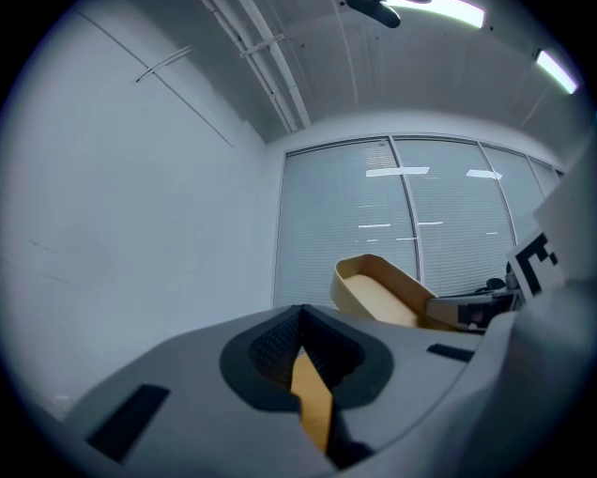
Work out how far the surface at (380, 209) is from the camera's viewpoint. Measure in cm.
94.1cm
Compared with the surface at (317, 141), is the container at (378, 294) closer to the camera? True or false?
true
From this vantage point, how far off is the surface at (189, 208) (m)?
0.680m
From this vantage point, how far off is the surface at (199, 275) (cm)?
72.9cm
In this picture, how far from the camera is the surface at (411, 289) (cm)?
17.4cm
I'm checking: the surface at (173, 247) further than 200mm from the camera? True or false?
true
